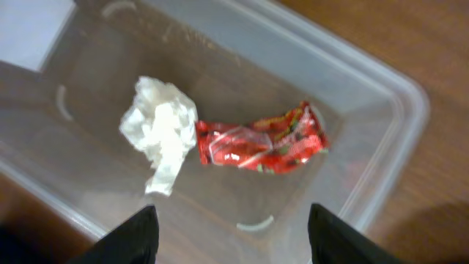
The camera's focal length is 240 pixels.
If the image were mistakenly rotated a full 360 degrees, which side of centre would the white tissue land on, right or left?
[1] left [2] right
[1]
Is the horizontal gap from the white tissue to the right edge bigger than half the image width?
[1] no [2] yes
[2]
